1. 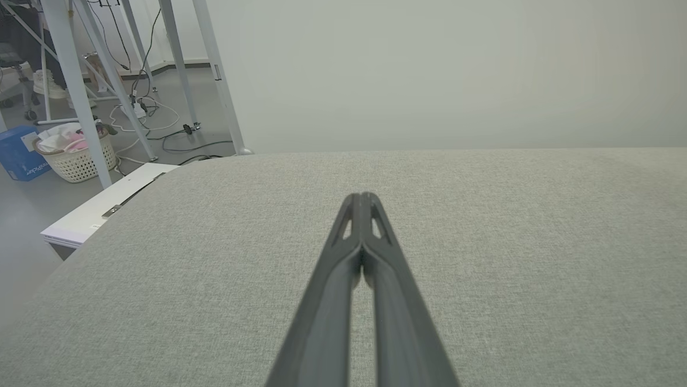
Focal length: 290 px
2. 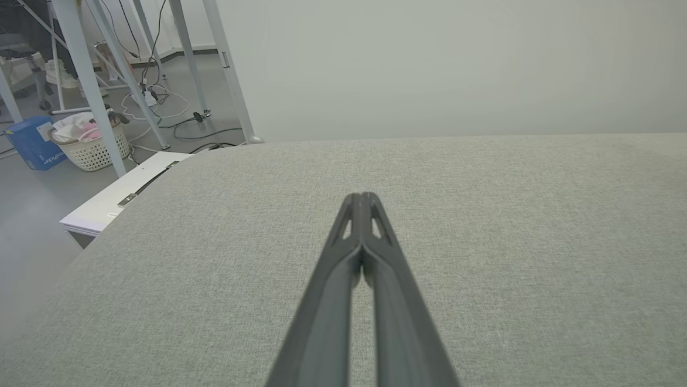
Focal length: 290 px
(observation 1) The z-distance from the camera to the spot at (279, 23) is 22.3 in.
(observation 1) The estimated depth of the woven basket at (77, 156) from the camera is 43.2 in.
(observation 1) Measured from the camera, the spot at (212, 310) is 9.7 in away.
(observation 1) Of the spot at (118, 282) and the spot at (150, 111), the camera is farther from the spot at (150, 111).
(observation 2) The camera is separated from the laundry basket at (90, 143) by 44.0 in.
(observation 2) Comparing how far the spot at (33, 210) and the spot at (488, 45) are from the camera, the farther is the spot at (33, 210).
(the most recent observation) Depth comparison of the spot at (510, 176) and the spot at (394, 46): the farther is the spot at (394, 46).
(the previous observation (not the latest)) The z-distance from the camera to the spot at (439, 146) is 27.0 in.
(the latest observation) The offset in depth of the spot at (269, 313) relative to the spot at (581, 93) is -12.9 in.
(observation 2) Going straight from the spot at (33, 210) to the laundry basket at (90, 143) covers 12.5 in.
